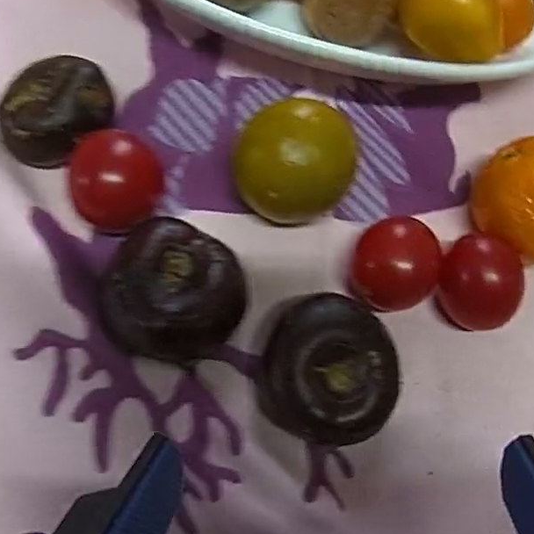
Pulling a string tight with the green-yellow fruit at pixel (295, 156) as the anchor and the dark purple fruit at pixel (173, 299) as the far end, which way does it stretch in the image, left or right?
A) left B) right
A)
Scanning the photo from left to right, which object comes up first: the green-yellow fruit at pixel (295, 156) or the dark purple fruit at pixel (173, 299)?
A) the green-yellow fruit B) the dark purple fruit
B)
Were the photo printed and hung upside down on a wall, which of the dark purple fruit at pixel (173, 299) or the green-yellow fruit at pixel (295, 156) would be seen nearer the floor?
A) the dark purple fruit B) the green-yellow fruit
B)
